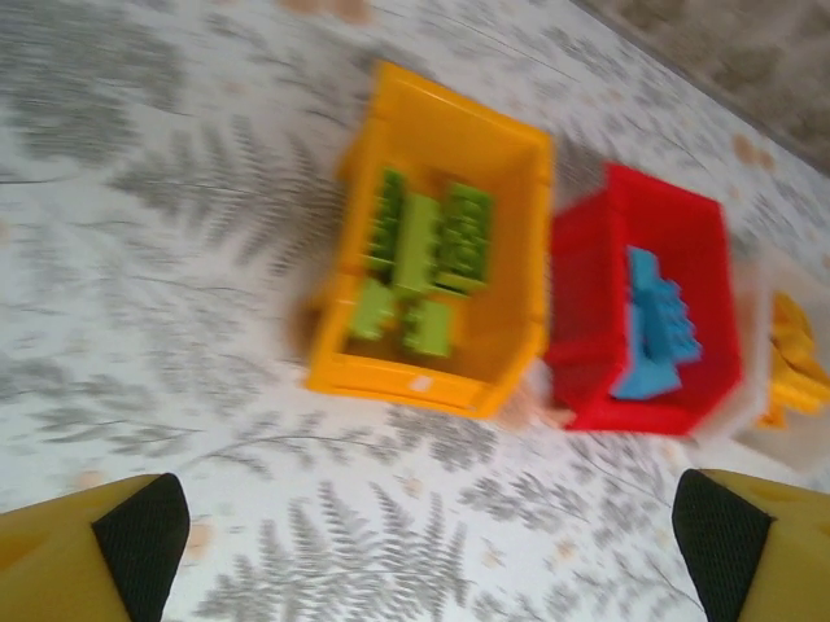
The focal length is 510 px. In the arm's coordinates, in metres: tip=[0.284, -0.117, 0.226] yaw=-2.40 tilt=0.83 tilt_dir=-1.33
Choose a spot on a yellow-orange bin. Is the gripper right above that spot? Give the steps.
Yellow-orange bin: pixel (428, 132)
Spot straight below the gripper: (248, 460)
Offset right in the picture: about 0.085 m
Offset up in the picture: about 0.195 m
Picture right, in the arm's axes = (cos(yaw), sin(yaw)) = (cos(-2.40), sin(-2.40)) = (-0.737, -0.675)
Picture up, in the arm's axes = (-sin(yaw), cos(yaw)) = (0.675, -0.737)
Move = offset right * picture right + offset up * picture up = 0.085 * (-0.737, -0.675) + 0.195 * (0.675, -0.737) = (0.069, -0.201) m
Target = tip + move = (0.284, -0.117) + (0.069, -0.201) = (0.353, -0.318) m
Distance to move = sqrt(0.069^2 + (-0.201)^2) = 0.213 m
Lined up (within 0.02 m)? 0.213 >= 0.02, so no
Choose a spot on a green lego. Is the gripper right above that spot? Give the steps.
Green lego: pixel (376, 303)
Spot straight below the gripper: (248, 460)
Offset right in the picture: about 0.060 m
Offset up in the picture: about 0.086 m
Picture right, in the arm's axes = (cos(yaw), sin(yaw)) = (cos(-2.40), sin(-2.40)) = (-0.737, -0.675)
Picture up, in the arm's axes = (-sin(yaw), cos(yaw)) = (0.675, -0.737)
Move = offset right * picture right + offset up * picture up = 0.060 * (-0.737, -0.675) + 0.086 * (0.675, -0.737) = (0.014, -0.104) m
Target = tip + move = (0.284, -0.117) + (0.014, -0.104) = (0.298, -0.221) m
Distance to move = sqrt(0.014^2 + (-0.104)^2) = 0.105 m
Lined up (within 0.02 m)? 0.105 >= 0.02, so no
